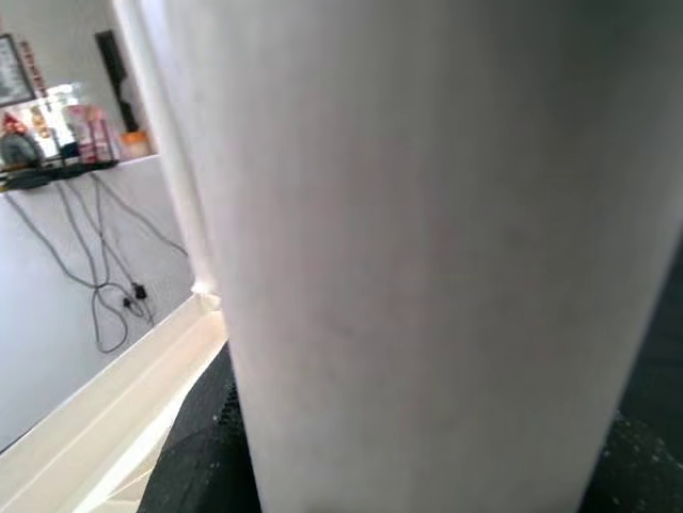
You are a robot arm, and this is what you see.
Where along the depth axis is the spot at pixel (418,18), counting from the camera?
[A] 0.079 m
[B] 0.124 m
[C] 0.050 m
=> [C]
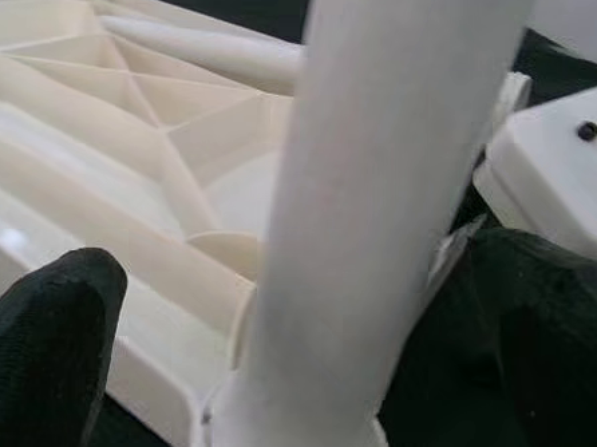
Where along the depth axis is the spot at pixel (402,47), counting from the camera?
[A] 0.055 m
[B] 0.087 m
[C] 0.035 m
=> [B]
